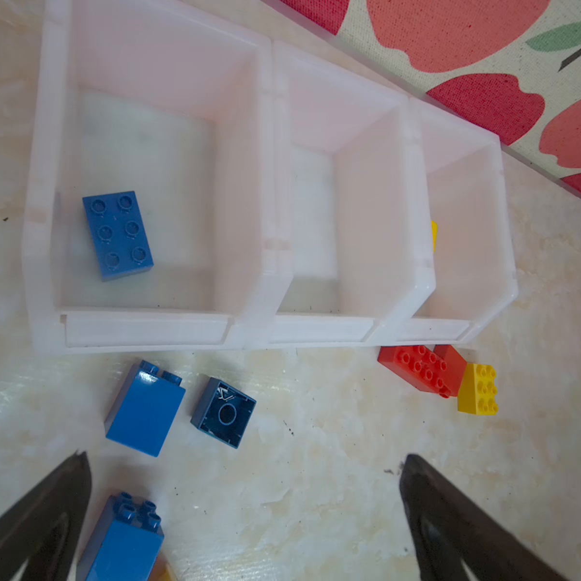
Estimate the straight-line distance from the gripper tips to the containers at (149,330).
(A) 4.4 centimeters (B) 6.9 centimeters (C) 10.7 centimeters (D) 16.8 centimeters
C
